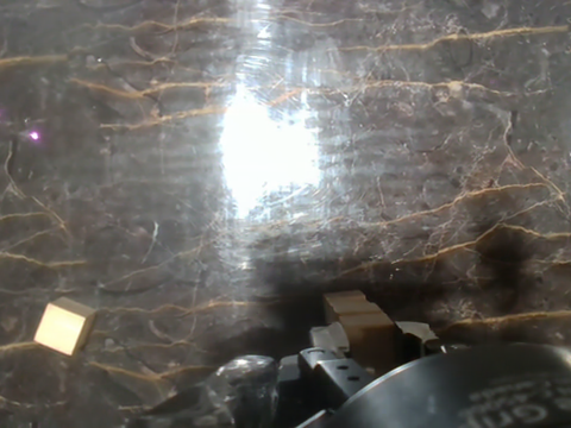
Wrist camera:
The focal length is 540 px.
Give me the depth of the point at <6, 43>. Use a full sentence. The camera is separated from the point at <6, 43> by 27.6 centimetres.
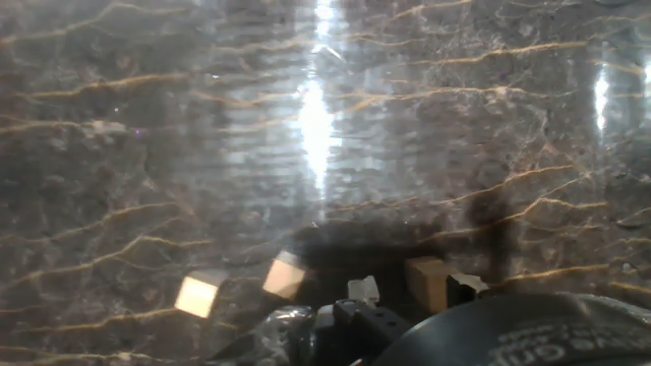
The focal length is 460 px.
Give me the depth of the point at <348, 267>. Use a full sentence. The camera is separated from the point at <348, 267> by 29.8 centimetres.
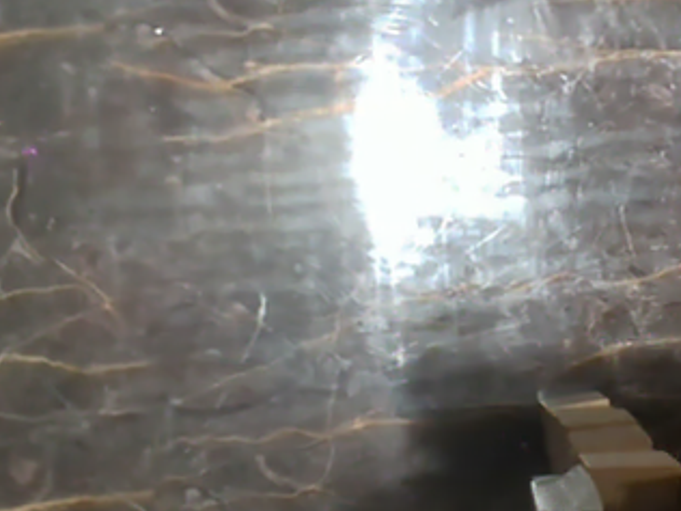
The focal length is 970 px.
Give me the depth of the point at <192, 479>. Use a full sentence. The camera is separated from the point at <192, 479> by 31.6 centimetres.
